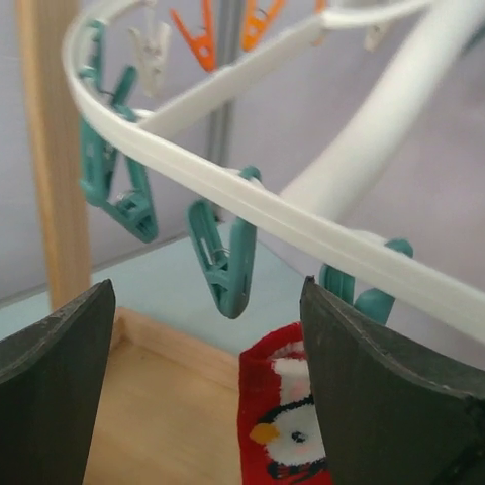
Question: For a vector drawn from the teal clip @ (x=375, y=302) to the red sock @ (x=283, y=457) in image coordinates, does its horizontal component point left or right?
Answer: left

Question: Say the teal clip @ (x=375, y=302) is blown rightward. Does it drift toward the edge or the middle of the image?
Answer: the edge

